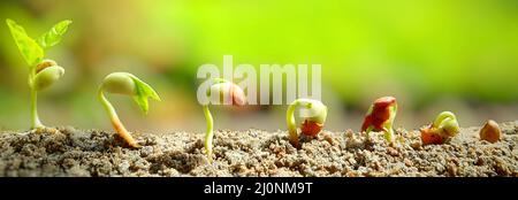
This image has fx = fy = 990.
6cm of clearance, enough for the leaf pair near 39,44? Yes.
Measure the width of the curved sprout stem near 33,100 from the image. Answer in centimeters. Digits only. 0.4
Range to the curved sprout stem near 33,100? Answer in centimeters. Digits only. 59.2
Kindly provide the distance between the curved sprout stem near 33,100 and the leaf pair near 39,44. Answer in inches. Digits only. 1.4
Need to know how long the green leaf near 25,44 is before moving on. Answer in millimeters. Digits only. 31
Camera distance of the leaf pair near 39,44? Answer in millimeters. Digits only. 584
